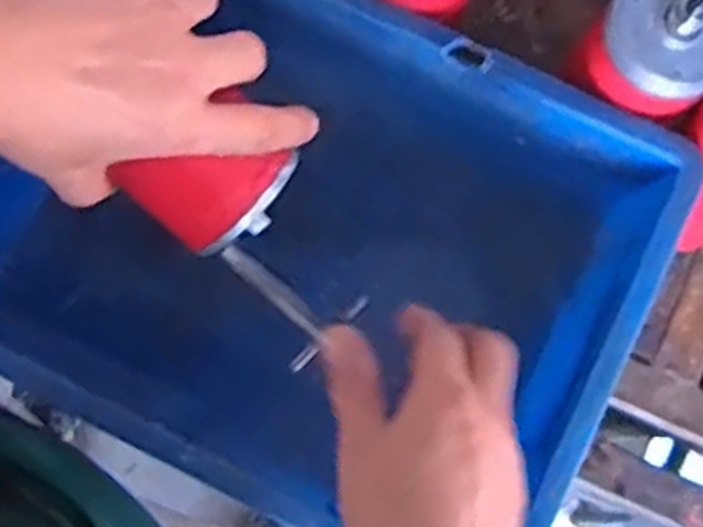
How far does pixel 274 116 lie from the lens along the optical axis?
45.5cm

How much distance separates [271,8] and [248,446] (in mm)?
289

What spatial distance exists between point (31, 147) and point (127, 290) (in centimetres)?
22.8

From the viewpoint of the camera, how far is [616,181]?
1.977 ft

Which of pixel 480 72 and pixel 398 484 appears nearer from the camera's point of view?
pixel 398 484

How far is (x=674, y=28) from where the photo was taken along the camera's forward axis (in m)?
0.533

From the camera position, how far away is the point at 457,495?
0.412 meters

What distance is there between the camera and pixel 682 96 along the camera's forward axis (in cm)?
54.3

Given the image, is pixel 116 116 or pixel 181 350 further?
pixel 181 350

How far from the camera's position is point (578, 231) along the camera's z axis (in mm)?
612

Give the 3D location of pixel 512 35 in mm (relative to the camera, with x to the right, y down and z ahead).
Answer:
(122, -173, 725)

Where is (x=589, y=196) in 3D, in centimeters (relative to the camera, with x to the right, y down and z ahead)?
(15.0, -4.3, 60.9)

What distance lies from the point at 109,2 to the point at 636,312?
328 millimetres

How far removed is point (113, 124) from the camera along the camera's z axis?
389 mm

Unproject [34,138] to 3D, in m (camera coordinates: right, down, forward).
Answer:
(-0.128, -0.050, 0.375)

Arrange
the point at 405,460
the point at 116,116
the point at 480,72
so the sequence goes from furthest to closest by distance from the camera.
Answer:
the point at 480,72 > the point at 405,460 > the point at 116,116

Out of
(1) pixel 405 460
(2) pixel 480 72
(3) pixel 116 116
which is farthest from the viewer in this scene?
(2) pixel 480 72

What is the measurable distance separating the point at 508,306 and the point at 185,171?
0.262 meters

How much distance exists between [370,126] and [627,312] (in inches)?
7.95

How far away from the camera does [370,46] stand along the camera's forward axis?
1.971 feet

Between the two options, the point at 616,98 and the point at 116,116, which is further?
the point at 616,98

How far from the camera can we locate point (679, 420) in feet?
2.193

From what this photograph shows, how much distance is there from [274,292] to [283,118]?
3.67 inches
